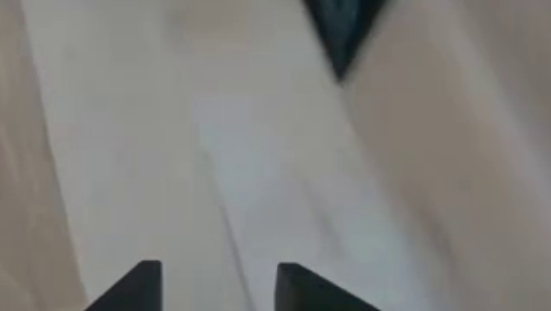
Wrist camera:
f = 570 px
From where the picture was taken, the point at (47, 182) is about 6.4 inches away.
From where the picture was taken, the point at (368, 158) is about 6.8 inches away.
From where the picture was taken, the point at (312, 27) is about 7.5 inches away.
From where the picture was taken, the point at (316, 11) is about 7.6 inches away.
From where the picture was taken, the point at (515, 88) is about 7.3 inches away.
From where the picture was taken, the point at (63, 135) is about 6.7 inches away.
